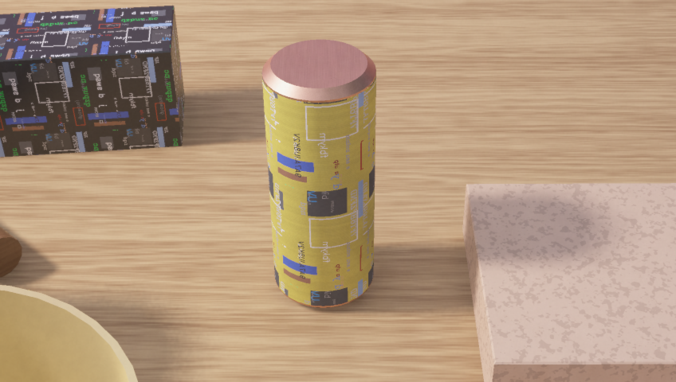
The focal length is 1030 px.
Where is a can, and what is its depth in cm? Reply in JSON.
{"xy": [321, 169], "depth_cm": 48.0}
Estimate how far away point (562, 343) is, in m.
0.469
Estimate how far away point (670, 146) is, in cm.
65.4
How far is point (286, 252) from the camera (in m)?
0.520
